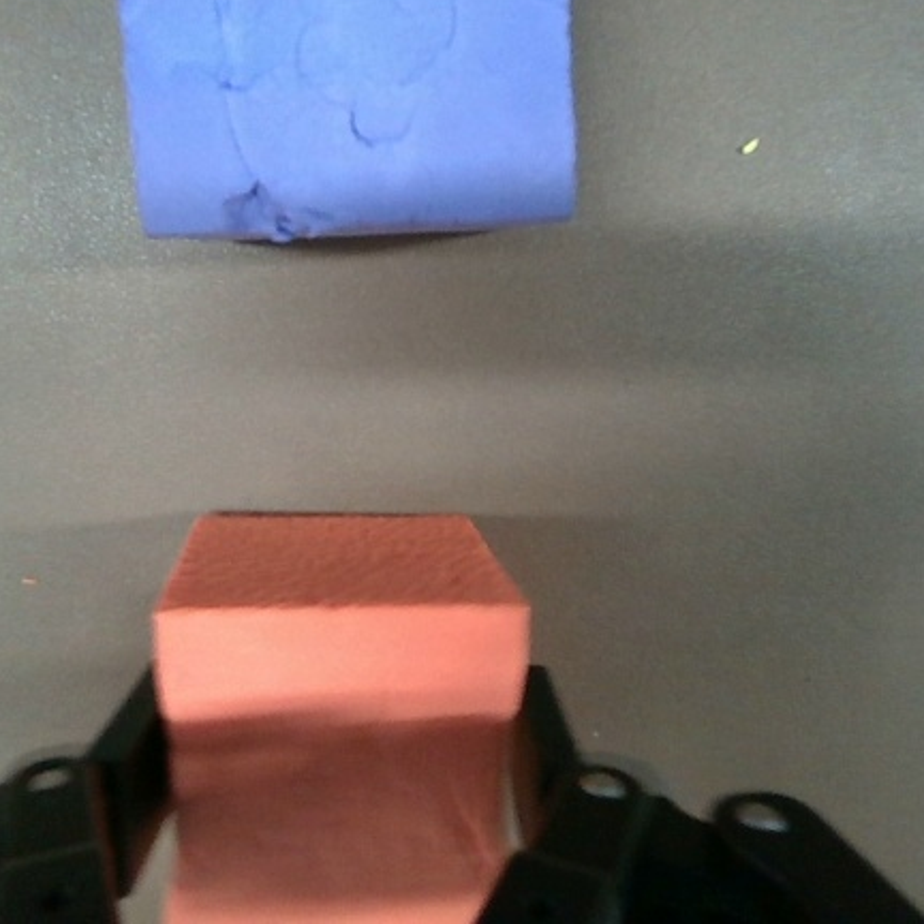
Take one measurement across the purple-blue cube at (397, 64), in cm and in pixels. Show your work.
Actual size ~ 6.1 cm
Edges: (124, 72), (571, 60)
Apparent size = sqrt((571 - 124)**2 + (72 - 60)**2) = 447 px
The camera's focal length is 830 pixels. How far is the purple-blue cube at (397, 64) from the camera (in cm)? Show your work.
Depth = focal length * actual size / apparent size = 830 * 6.1 / 447 = 11.3 cm
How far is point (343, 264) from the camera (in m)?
0.175
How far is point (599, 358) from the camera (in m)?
0.180
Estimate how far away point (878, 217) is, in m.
0.174
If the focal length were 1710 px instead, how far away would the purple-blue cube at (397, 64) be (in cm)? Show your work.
Depth = focal length * actual size / apparent size = 1710 * 6.1 / 447 = 23.3 cm
